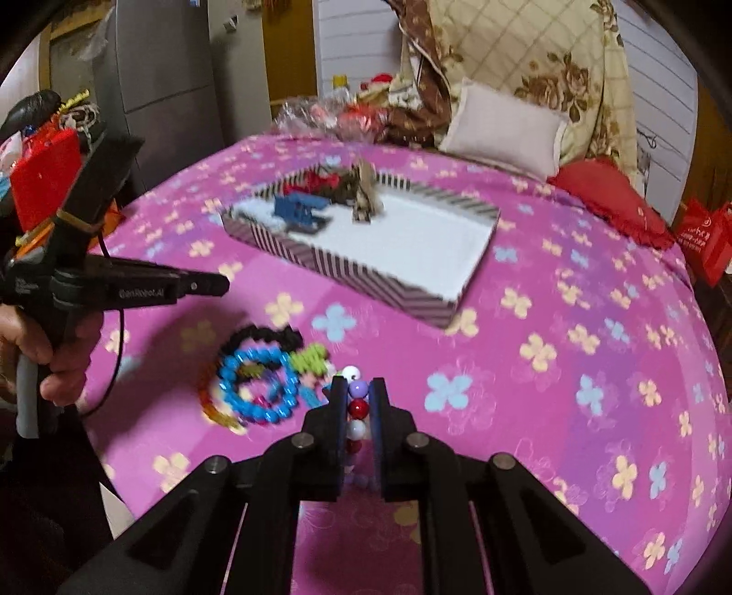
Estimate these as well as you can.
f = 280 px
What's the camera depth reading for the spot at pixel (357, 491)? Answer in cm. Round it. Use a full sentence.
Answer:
The distance from the camera to the spot at pixel (357, 491) is 15cm.
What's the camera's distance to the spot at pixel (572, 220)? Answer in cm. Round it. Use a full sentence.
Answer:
Measured from the camera, the spot at pixel (572, 220) is 41cm away.
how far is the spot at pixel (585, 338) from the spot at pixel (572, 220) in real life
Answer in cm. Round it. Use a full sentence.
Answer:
In the real scene, the spot at pixel (572, 220) and the spot at pixel (585, 338) are separated by 35cm, point to point.
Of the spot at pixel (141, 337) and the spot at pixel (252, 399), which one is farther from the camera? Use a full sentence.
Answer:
Comparing how far the spot at pixel (252, 399) and the spot at pixel (141, 337) are from the camera, the farther is the spot at pixel (141, 337).
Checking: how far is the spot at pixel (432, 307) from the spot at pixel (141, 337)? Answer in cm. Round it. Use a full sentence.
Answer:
The direct distance between the spot at pixel (432, 307) and the spot at pixel (141, 337) works out to 30cm.
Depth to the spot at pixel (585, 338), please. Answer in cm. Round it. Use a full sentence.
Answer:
The distance from the camera to the spot at pixel (585, 338) is 22cm.
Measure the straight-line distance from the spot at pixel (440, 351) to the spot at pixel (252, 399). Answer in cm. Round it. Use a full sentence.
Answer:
The actual distance between the spot at pixel (440, 351) and the spot at pixel (252, 399) is close to 16cm.
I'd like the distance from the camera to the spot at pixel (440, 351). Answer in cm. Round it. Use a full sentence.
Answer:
The distance between the lens and the spot at pixel (440, 351) is 22cm.
